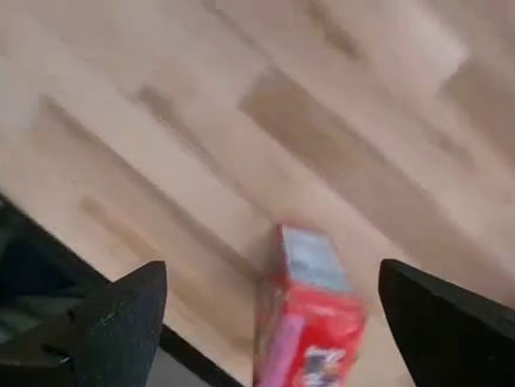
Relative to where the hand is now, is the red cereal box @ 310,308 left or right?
right
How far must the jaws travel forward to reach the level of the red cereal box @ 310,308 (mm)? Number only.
68
